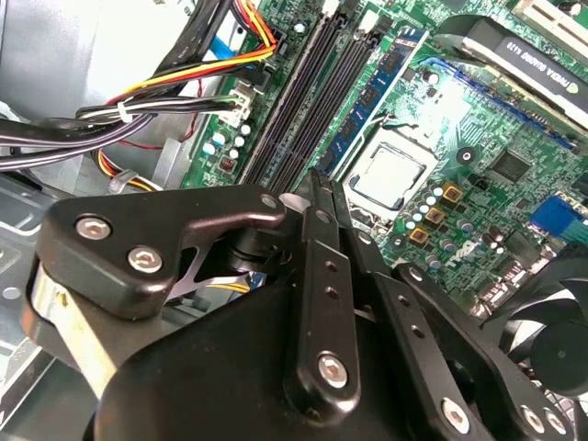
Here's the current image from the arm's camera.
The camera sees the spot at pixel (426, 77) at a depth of 211 mm.
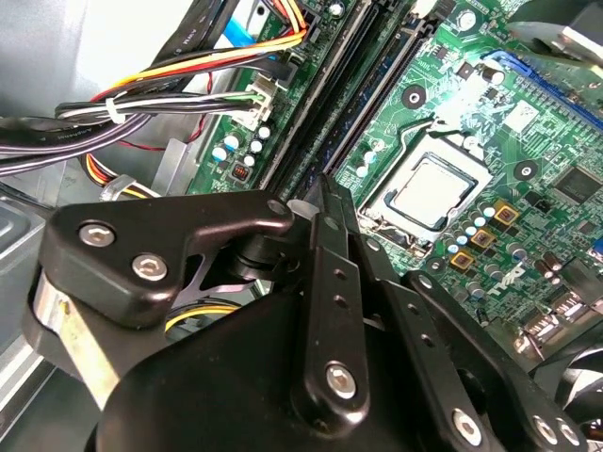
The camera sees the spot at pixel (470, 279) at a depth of 238 mm.
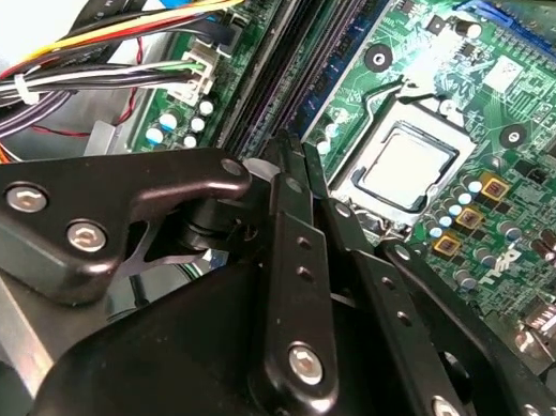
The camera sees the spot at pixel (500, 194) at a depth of 206 mm.
